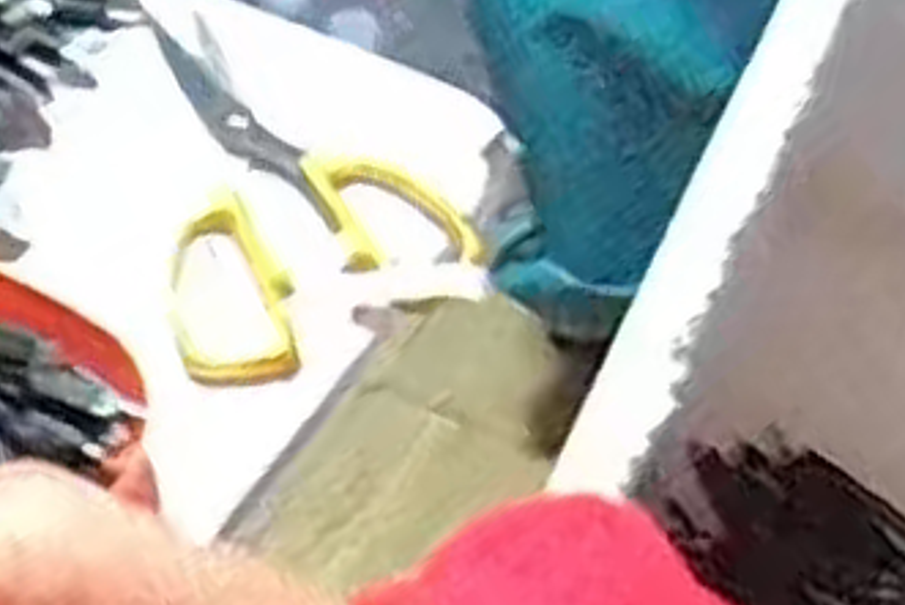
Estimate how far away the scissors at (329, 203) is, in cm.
60.7
